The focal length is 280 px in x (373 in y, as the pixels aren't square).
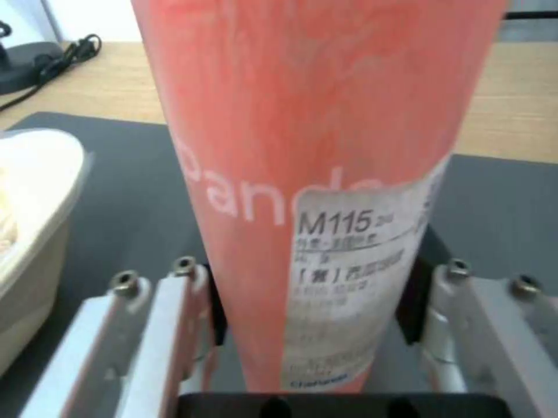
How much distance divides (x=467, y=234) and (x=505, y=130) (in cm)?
14.1

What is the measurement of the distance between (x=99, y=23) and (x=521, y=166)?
773 millimetres

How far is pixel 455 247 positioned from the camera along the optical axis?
199 millimetres

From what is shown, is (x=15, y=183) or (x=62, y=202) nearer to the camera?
(x=62, y=202)

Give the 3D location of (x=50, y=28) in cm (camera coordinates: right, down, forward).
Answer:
(-53.4, -31.6, 65.2)

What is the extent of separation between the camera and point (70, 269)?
218 mm

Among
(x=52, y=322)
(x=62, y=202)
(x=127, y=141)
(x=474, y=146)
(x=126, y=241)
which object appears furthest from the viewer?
(x=127, y=141)

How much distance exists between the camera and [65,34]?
66.1 cm

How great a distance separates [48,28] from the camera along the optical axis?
2.134ft

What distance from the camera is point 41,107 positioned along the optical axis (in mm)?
422

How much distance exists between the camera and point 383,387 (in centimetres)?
14.8

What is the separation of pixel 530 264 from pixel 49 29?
2.982ft

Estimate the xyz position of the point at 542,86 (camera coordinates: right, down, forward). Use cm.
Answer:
(31.0, -10.8, 33.1)

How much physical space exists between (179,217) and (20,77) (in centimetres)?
44.6

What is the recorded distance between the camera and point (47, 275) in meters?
0.170

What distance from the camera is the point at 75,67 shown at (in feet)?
1.730

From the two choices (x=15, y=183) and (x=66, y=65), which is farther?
(x=66, y=65)

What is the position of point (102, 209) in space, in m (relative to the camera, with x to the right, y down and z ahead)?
(-0.164, 0.001, 0.259)

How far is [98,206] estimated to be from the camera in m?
0.262

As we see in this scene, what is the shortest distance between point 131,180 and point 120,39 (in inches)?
18.45

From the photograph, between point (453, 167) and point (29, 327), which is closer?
point (29, 327)

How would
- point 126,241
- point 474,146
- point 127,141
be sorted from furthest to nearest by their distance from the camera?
point 127,141 > point 474,146 > point 126,241

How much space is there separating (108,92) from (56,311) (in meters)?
0.327
